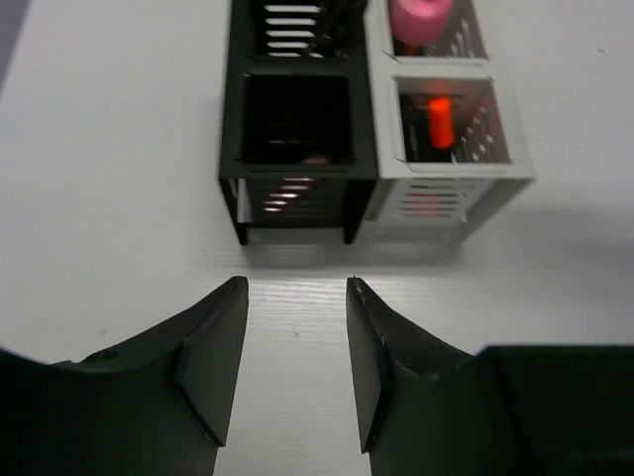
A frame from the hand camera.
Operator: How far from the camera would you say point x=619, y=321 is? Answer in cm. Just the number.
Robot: 36
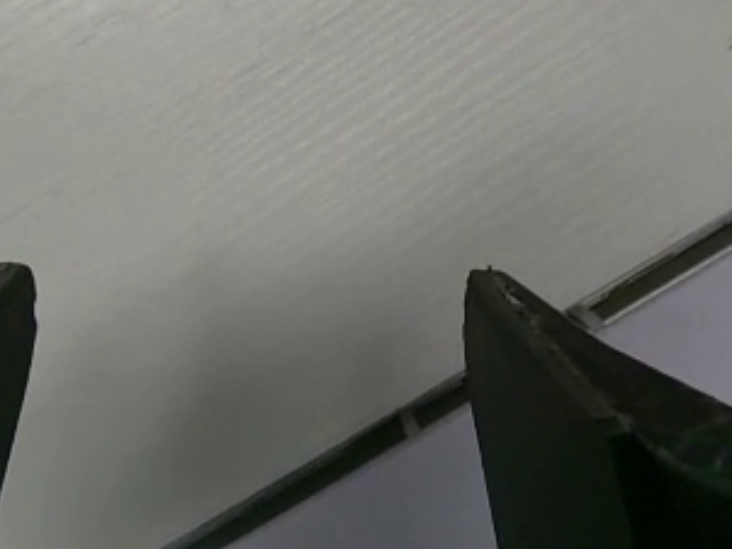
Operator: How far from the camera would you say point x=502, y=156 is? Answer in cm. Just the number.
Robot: 24
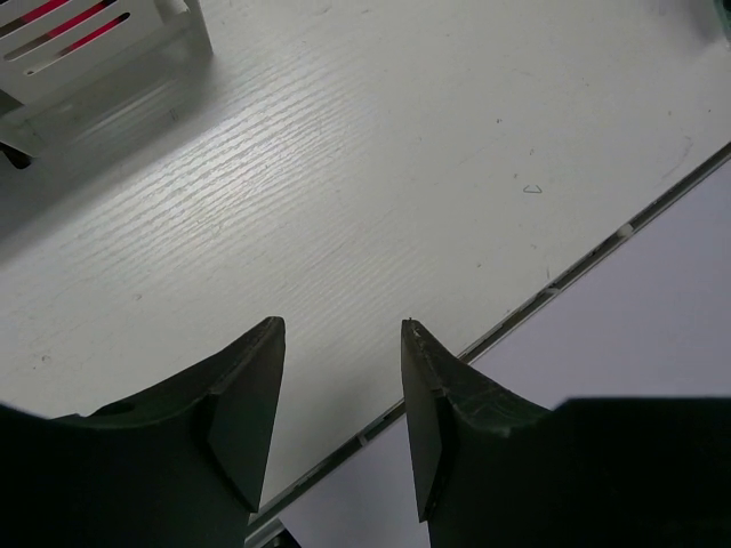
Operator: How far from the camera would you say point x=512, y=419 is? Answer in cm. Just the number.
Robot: 7
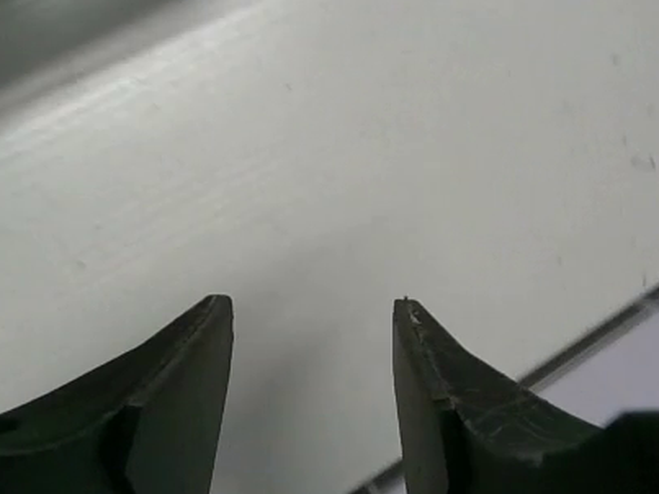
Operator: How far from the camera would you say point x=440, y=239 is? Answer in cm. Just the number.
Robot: 26
